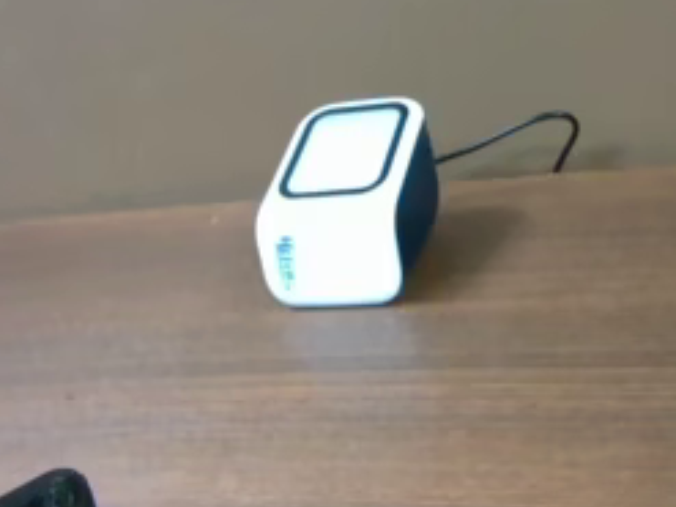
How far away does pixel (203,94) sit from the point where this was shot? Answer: 732 mm
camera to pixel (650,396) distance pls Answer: 390 mm
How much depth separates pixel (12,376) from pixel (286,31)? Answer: 94 mm
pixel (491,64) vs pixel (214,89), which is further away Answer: pixel (214,89)
